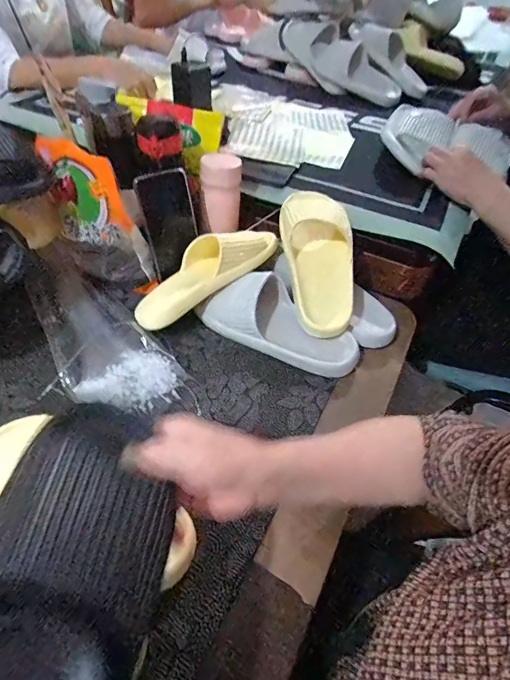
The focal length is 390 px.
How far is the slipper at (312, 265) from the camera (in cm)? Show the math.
Edges: (304, 191), (336, 337)
Physical span across the view ≈ 21.0 cm
Span in pixels = √((336 - 304)² + (337 - 191)²) = 149 px
Distance = focal length × physical span / span in pixels = 390 × 21.0 / 149 = 55.0 cm
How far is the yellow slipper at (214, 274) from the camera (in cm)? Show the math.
Edges: (135, 320), (271, 232)
Physical span across the view ≈ 23.6 cm
Span in pixels = √((271 - 135)² + (320 - 232)²) = 162 px
Distance = focal length × physical span / span in pixels = 390 × 23.6 / 162 = 56.8 cm
